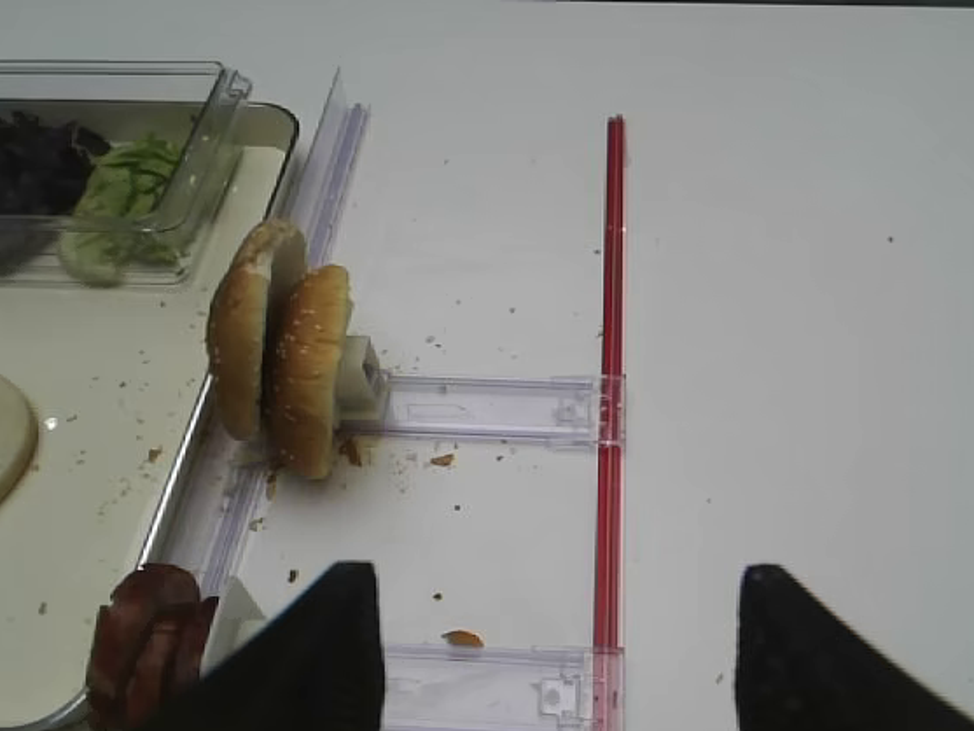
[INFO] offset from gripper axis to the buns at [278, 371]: 11 centimeters left, 4 centimeters down
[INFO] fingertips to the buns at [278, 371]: 25 centimeters
